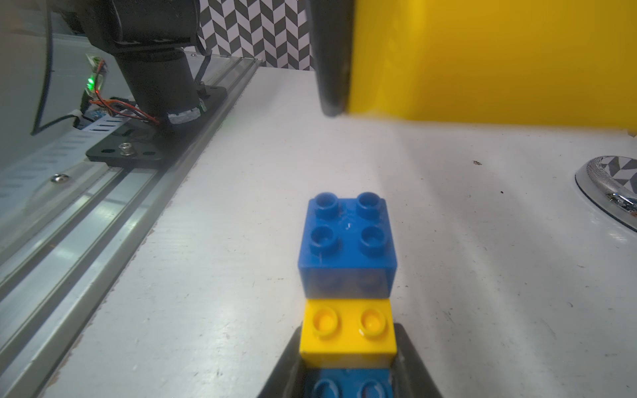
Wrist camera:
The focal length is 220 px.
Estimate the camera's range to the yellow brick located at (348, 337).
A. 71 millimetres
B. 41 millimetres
A. 71 millimetres
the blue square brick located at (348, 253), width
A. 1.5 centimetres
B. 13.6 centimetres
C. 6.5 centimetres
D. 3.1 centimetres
D. 3.1 centimetres
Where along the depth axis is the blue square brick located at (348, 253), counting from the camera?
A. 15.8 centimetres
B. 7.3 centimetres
B. 7.3 centimetres
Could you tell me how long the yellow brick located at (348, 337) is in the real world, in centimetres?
3.0 centimetres.
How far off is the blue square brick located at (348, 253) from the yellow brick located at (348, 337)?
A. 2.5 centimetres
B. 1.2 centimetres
A. 2.5 centimetres
